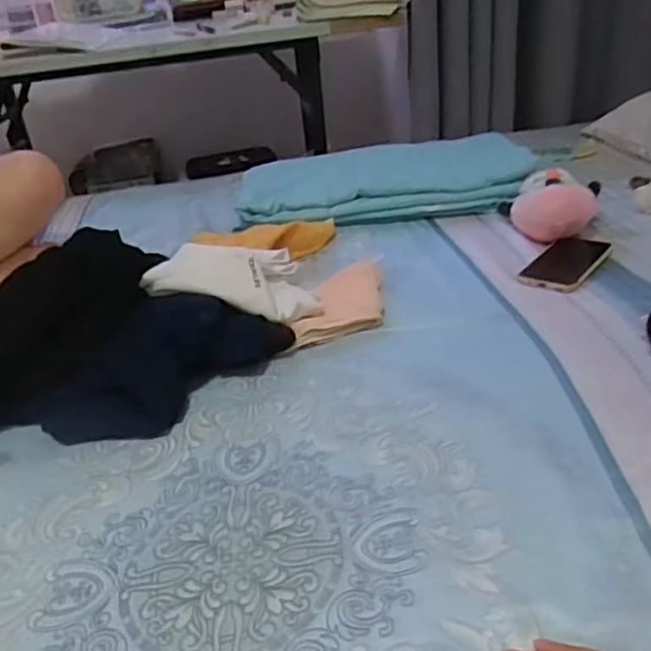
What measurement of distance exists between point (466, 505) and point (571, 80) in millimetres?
1167

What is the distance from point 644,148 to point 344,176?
20.90 inches

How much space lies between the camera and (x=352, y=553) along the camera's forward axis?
0.494 metres

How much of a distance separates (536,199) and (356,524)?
1.907 ft

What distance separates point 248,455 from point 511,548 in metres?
0.242

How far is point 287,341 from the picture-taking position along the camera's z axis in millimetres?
736

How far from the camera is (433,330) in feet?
2.401

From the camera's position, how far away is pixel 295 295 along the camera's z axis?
75.9 centimetres

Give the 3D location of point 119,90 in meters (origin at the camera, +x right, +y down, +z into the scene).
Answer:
(-0.720, -0.820, 2.258)

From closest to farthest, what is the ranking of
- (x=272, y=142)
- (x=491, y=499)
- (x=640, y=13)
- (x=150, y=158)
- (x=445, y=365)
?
1. (x=491, y=499)
2. (x=445, y=365)
3. (x=640, y=13)
4. (x=150, y=158)
5. (x=272, y=142)

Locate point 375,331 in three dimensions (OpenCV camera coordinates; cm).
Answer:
(5.8, 0.7, 75.0)

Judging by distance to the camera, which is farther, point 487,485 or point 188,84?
point 188,84

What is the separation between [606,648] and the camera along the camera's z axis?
0.421 meters

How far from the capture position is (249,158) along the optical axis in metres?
2.074

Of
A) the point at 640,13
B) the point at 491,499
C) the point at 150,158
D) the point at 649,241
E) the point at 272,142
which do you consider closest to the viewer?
the point at 491,499

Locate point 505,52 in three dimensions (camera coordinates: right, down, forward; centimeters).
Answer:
(38.0, -57.6, 136.5)

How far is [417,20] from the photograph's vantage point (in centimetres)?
134.7

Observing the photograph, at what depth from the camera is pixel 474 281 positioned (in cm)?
82.0

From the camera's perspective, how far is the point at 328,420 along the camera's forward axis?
2.029ft

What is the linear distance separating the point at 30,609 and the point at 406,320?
472 millimetres

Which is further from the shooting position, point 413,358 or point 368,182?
point 368,182

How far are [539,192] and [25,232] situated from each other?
2.586 feet

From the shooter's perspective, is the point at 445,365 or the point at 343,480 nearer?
the point at 343,480
